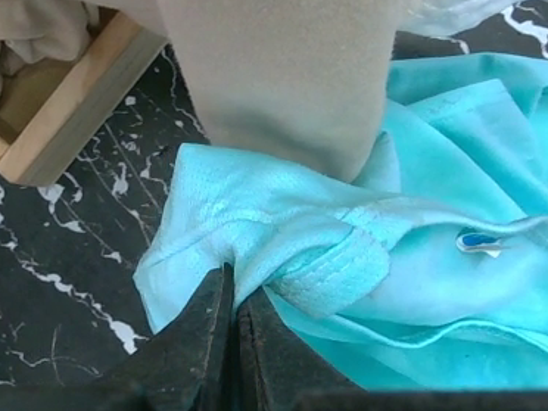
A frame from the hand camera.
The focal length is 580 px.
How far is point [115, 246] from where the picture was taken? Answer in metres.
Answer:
Roughly 0.376 m
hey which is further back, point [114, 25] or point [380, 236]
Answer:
Point [114, 25]
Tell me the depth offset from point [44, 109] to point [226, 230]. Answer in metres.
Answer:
Roughly -0.184 m
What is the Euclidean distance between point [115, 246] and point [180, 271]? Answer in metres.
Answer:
Roughly 0.241 m
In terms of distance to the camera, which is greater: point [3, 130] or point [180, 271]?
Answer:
Point [3, 130]
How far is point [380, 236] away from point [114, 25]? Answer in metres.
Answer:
Roughly 0.242 m
